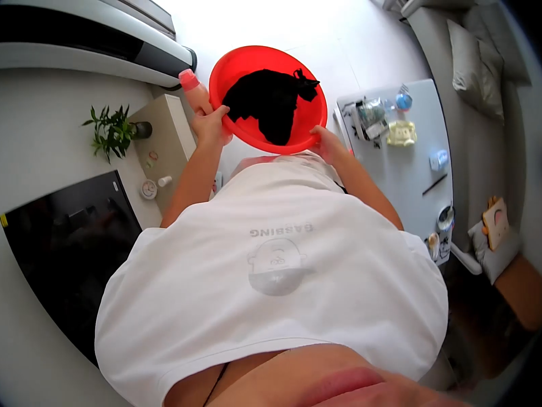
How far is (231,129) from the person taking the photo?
1.568 ft

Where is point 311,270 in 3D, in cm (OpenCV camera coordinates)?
(4.4, 7.0, 21.1)

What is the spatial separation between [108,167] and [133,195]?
221mm

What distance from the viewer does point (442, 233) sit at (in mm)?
1037

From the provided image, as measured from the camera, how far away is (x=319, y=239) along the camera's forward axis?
24.0cm

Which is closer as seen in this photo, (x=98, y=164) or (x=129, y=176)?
(x=98, y=164)

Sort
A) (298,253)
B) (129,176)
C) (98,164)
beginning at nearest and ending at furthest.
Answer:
(298,253)
(98,164)
(129,176)

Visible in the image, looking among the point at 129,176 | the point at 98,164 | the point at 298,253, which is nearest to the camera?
the point at 298,253

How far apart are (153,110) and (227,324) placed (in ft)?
4.501

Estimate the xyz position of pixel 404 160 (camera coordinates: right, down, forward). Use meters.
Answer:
(0.756, -0.231, 0.984)

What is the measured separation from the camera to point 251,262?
0.223 m

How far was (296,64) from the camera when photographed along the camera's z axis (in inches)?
22.50

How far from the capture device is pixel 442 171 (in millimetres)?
903

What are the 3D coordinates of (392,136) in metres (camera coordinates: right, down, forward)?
(0.632, -0.333, 0.898)

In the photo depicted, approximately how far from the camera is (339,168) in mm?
512

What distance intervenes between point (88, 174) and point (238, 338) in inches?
40.32

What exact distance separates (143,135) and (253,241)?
1181 mm

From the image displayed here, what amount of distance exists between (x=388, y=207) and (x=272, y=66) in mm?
536

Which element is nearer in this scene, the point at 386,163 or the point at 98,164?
the point at 98,164

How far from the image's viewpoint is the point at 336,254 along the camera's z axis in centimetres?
22.5

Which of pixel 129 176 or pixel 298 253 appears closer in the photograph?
pixel 298 253

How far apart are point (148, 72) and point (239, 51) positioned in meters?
0.885

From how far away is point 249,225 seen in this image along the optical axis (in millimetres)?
260
